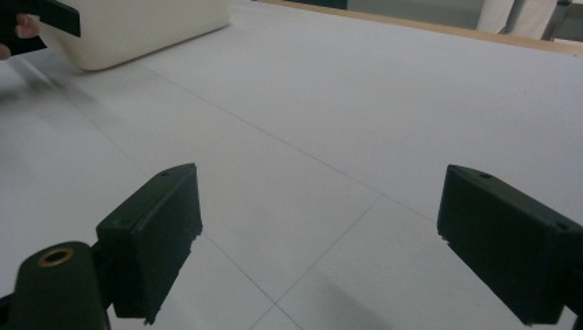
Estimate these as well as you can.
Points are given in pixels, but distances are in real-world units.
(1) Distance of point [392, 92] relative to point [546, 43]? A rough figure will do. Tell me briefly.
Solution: The distance separating point [546, 43] and point [392, 92] is roughly 28 centimeters.
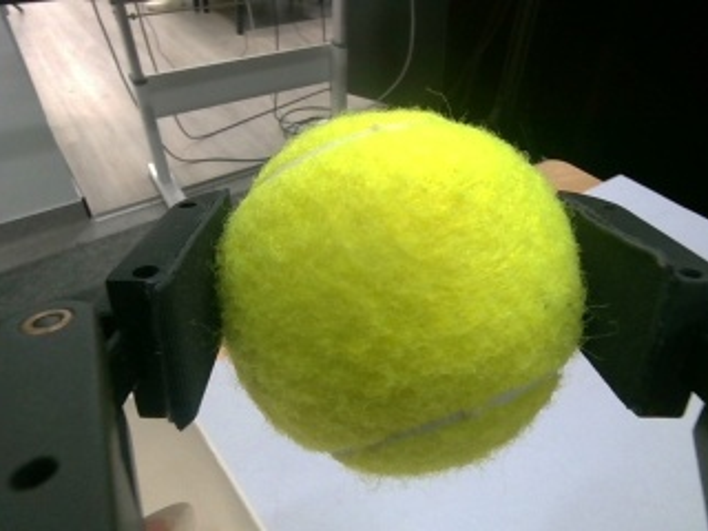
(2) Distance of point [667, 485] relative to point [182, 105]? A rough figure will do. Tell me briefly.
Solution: The distance separating point [182, 105] and point [667, 485] is roughly 170 centimeters.
